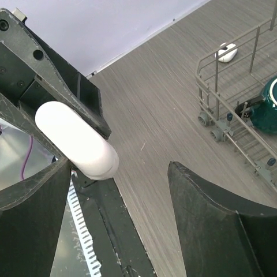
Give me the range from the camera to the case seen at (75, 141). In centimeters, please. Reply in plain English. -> The z-distance from the camera to the case seen at (75, 141) is 13.9 centimeters.
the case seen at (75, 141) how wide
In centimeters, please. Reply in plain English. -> To fit around the case seen at (75, 141), the fingers should spread 2.5 centimeters.
